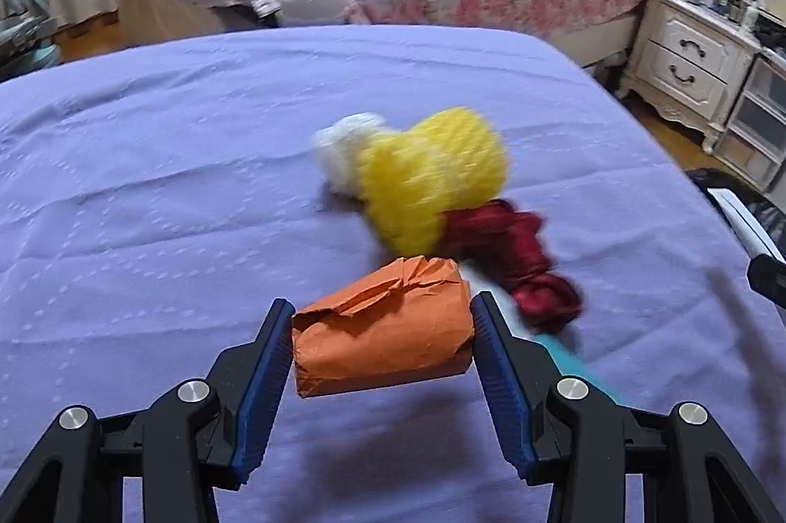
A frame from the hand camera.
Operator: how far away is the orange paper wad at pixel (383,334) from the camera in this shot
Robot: About 10.4 centimetres.
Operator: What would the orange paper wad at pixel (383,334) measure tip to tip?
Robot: Estimated 4.7 centimetres.
